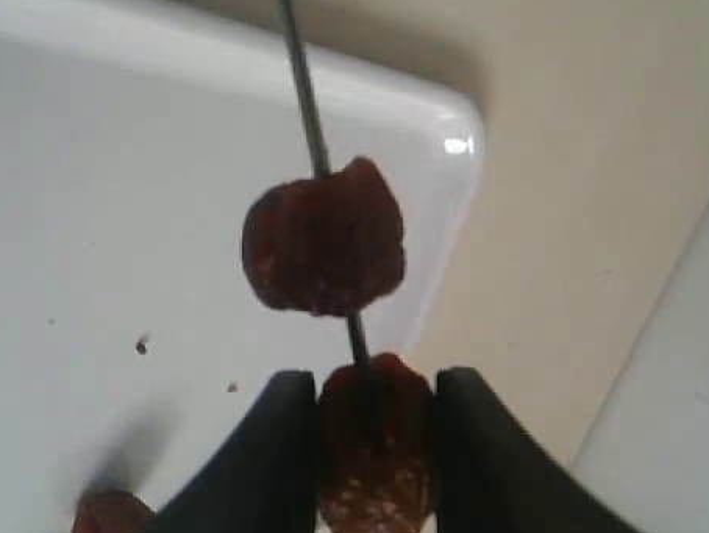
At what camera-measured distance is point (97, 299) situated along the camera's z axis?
225 millimetres

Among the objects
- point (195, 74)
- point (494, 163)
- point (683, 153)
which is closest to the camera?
point (195, 74)

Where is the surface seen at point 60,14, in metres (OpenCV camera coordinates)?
(-0.070, -0.060, 0.182)

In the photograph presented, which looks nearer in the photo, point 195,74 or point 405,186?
point 195,74

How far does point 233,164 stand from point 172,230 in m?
0.03

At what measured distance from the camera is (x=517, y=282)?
349 millimetres

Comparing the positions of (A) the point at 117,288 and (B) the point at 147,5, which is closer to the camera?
(B) the point at 147,5

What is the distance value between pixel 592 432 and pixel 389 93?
0.28 metres

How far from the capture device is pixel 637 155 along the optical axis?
0.36 meters

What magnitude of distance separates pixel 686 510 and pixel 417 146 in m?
0.26

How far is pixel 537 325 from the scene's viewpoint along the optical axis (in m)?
0.38

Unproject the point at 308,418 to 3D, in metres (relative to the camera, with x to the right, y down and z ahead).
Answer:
(-0.006, 0.020, 0.104)

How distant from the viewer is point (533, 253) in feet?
1.14

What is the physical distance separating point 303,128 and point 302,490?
156 mm

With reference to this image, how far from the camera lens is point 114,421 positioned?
0.818ft

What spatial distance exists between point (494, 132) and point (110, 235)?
15.2 cm

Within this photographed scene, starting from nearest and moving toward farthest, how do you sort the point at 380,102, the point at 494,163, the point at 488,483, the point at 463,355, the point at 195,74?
the point at 488,483 < the point at 195,74 < the point at 380,102 < the point at 494,163 < the point at 463,355

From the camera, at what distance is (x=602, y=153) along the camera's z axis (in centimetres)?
34.3

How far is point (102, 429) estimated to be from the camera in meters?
0.25

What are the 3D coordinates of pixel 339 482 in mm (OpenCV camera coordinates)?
(-2, 30, 110)

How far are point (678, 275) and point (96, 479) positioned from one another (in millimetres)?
317

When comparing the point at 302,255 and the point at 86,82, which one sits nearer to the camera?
the point at 302,255

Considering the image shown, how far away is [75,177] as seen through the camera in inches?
8.08
